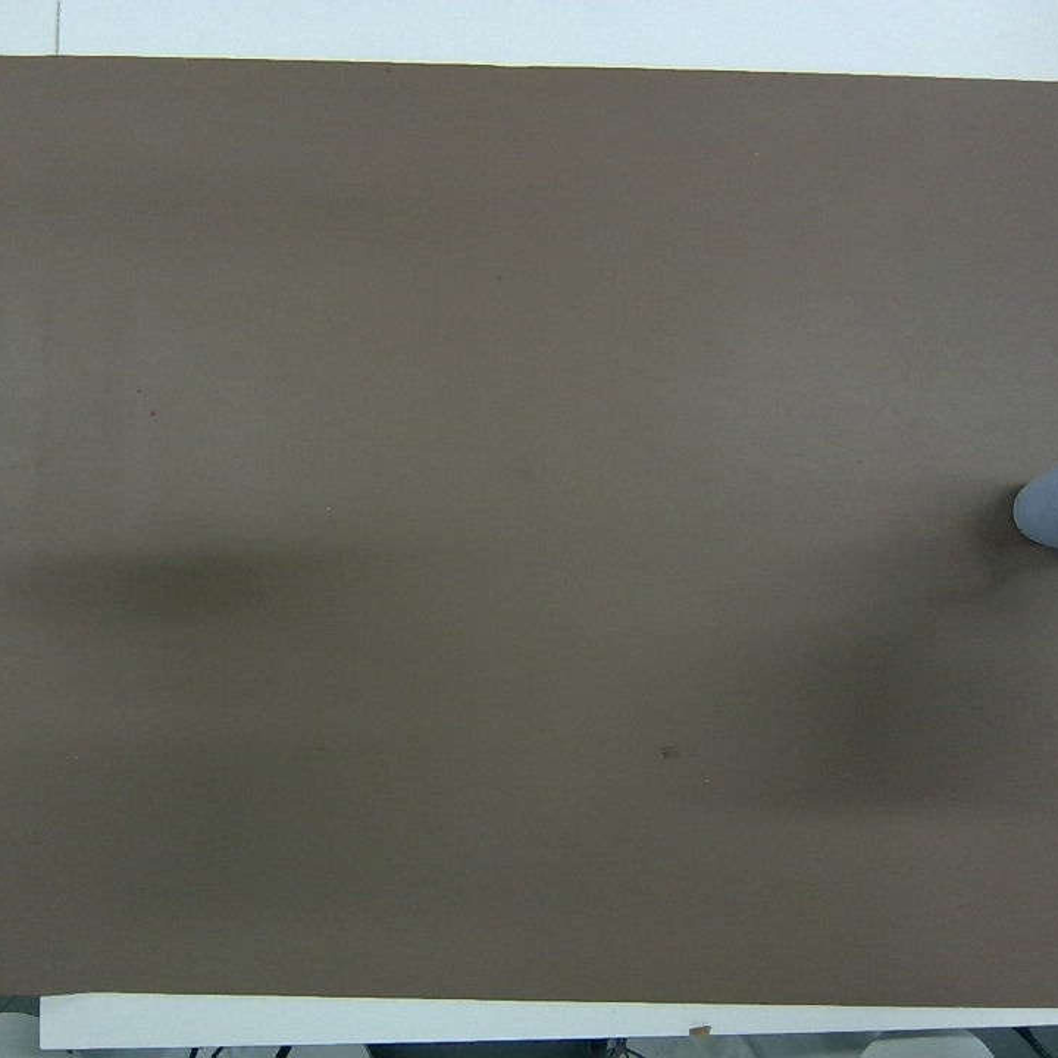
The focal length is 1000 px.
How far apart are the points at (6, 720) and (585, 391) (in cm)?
55.9
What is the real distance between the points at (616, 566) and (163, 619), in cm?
38.6
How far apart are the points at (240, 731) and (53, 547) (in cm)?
22.0
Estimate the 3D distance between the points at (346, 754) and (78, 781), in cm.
22.2
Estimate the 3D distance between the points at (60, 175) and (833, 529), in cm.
73.7
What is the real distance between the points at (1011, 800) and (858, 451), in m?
0.318
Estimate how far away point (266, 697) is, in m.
0.840
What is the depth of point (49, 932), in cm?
81.3
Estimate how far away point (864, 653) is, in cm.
84.3
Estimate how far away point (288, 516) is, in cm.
85.2
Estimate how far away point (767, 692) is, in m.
0.842
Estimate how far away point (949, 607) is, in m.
0.848
